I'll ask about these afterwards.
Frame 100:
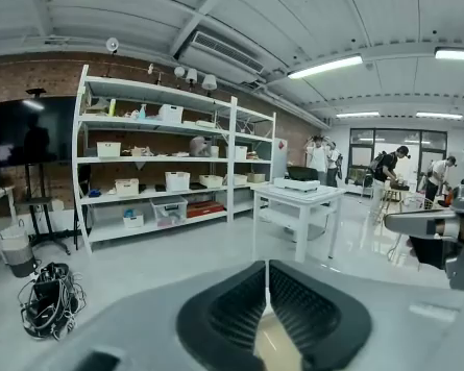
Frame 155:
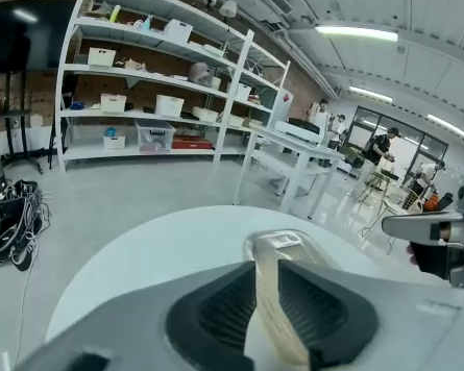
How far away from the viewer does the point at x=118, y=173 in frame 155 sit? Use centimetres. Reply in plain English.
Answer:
About 152 centimeters.
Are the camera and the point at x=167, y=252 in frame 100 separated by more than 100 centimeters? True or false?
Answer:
true
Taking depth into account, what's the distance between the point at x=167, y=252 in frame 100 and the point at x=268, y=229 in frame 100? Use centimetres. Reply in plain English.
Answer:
That's roughly 137 centimeters.
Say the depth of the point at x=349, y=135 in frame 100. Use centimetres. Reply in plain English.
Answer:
It's about 447 centimeters away.
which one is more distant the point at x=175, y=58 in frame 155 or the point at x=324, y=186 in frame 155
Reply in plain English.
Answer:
My answer is the point at x=175, y=58 in frame 155.
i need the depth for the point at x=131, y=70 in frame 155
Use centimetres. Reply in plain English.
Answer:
The depth is 124 centimeters.
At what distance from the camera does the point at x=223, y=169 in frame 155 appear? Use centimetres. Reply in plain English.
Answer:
Its depth is about 225 centimeters.
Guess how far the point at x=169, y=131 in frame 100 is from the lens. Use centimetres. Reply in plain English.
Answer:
Roughly 231 centimeters.
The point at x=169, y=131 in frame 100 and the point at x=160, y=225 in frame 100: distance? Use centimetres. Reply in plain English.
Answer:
About 136 centimeters.
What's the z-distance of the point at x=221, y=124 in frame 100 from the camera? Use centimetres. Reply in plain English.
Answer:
It's 282 centimeters away.
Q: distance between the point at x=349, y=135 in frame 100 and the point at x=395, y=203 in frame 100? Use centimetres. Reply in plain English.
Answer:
Looks like 283 centimeters.
